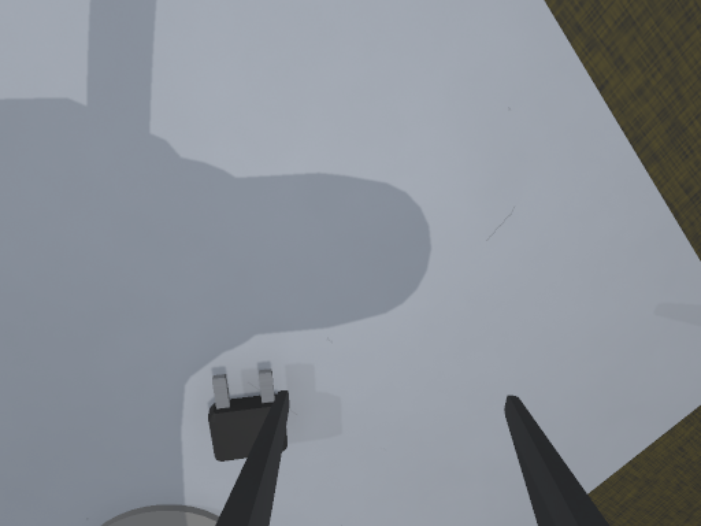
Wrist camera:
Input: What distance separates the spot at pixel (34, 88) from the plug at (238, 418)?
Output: about 16.2 centimeters
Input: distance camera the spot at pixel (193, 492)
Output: about 23.7 centimeters
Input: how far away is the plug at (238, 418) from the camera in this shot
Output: about 20.7 centimeters
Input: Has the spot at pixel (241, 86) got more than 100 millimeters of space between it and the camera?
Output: yes
